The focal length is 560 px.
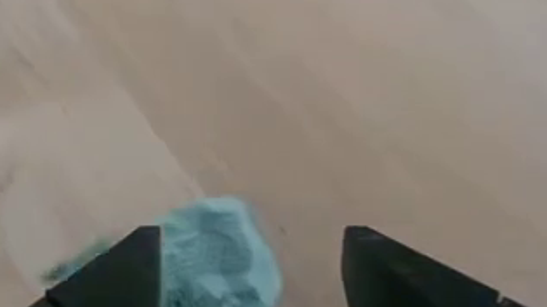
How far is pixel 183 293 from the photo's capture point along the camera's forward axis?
127mm

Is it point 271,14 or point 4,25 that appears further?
point 271,14

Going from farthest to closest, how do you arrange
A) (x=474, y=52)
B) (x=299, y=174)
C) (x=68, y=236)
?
(x=474, y=52)
(x=299, y=174)
(x=68, y=236)

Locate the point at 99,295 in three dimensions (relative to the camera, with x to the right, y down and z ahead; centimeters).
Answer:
(-2.3, 1.9, 7.2)

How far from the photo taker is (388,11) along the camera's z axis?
17.6 centimetres

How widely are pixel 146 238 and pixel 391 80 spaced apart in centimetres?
9.7

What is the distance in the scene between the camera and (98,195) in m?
0.132

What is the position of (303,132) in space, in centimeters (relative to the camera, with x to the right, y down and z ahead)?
(0.7, -0.6, 15.3)

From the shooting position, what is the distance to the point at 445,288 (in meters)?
0.081

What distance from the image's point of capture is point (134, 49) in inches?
5.91

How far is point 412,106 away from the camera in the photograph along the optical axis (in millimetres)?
164

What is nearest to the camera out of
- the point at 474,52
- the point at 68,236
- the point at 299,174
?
the point at 68,236

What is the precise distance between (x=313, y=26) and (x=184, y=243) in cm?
7.5

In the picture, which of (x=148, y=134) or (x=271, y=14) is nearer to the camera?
(x=148, y=134)

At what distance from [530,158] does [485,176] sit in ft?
0.053

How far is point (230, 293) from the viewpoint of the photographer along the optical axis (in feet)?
0.425

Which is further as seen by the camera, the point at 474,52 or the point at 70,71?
the point at 474,52

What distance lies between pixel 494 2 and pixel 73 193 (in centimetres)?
14.2

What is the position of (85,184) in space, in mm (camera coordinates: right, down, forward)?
(-46, 8, 133)

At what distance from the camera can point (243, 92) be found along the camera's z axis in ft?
0.502

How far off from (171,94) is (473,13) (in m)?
0.100

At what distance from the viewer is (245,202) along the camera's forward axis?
0.464 feet

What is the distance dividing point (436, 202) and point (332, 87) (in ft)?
0.135
